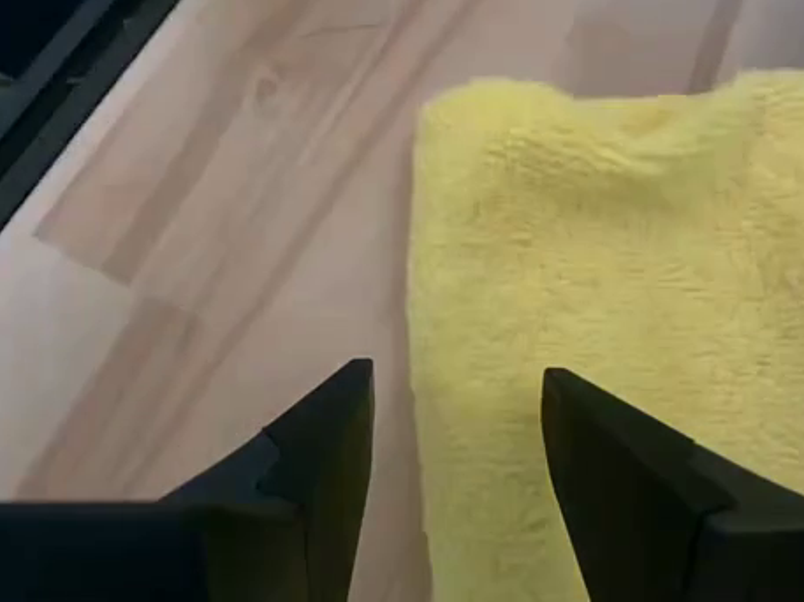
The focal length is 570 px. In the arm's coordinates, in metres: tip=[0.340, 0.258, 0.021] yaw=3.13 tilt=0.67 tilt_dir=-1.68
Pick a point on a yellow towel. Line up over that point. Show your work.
Yellow towel: at (695, 247)
Spot straight below the gripper: (449, 392)
Offset right in the image ≈ 0.058 m
Offset up in the image ≈ 0.034 m
Image right, in the arm's axes = (cos(yaw), sin(yaw)) = (cos(3.13), sin(3.13)) = (-1.000, 0.012)
Image up, in the arm's axes = (-sin(yaw), cos(yaw)) = (-0.012, -1.000)
Move = offset right * image right + offset up * image up = 0.058 * (-1.000, 0.012) + 0.034 * (-0.012, -1.000) = (-0.058, -0.033) m
New position = tip + move = (0.340, 0.258) + (-0.058, -0.033) = (0.282, 0.225) m
Distance to move = sqrt((-0.058)^2 + (-0.033)^2) = 0.067 m
Lined up before moving (within 0.02 m)? 0.067 >= 0.02, so no
